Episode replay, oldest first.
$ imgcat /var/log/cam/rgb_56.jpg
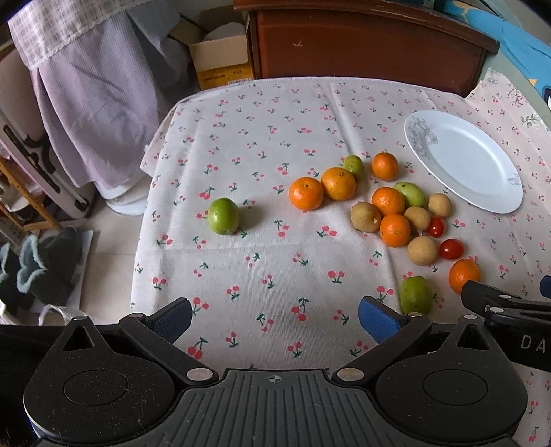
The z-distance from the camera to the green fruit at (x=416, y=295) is 6.9 in.
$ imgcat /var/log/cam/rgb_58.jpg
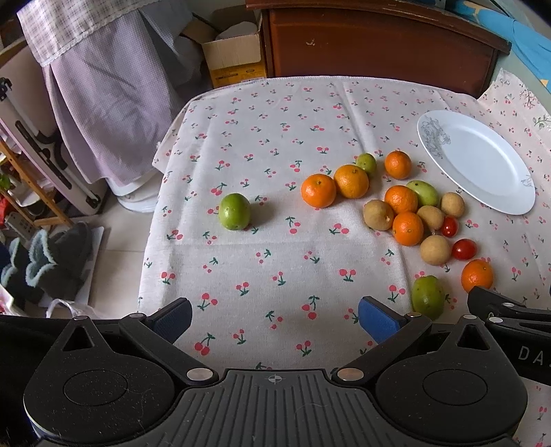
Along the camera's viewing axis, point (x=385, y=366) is 2.5 in out.
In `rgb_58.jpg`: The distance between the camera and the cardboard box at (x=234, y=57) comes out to 17.9 in.
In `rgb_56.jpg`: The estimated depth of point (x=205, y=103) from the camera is 14.5 in.
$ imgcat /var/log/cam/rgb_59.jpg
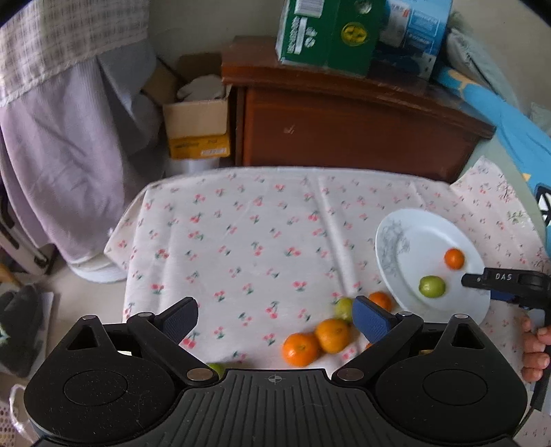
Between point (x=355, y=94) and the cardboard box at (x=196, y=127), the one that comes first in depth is point (x=355, y=94).
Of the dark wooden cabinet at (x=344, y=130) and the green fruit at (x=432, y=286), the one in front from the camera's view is the green fruit.
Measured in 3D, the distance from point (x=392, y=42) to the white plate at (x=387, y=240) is 18.3 in.
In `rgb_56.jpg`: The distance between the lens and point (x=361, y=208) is 8.5 in.
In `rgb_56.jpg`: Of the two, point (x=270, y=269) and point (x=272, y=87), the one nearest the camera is point (x=270, y=269).
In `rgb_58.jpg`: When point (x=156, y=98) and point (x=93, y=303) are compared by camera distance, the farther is point (x=93, y=303).
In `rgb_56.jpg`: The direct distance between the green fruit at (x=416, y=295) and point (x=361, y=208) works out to 3.5 in.
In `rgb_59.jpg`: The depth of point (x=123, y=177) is 16.2 in.
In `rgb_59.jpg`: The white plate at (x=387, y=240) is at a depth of 12.7 in.
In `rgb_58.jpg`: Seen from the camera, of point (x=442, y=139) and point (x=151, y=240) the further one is point (x=442, y=139).
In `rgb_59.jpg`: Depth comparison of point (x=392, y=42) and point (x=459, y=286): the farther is point (x=392, y=42).
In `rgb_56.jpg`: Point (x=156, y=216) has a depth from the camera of 10.1 in.
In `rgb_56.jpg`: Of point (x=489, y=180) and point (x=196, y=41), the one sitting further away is point (x=196, y=41).
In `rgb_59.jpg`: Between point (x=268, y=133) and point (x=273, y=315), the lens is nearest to point (x=273, y=315).
